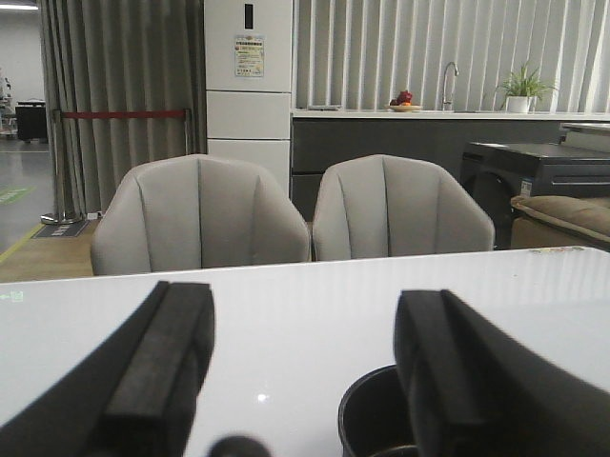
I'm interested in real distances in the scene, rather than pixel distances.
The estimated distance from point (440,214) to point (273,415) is 877 mm.
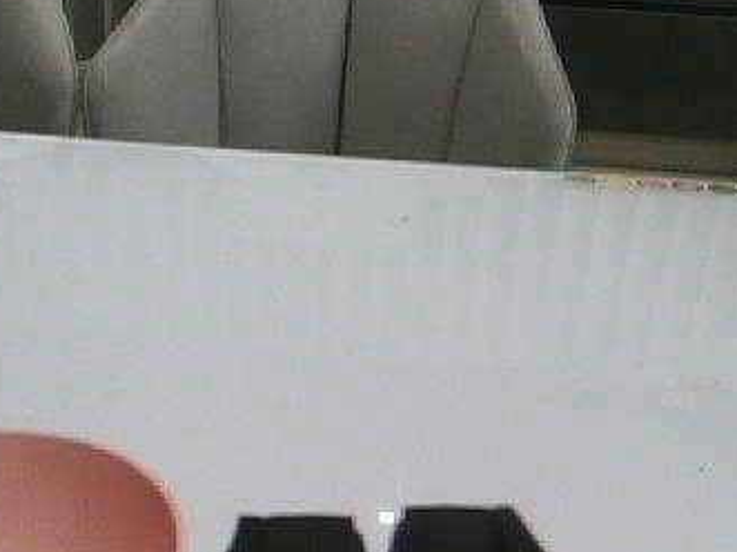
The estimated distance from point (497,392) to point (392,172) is 342 mm.
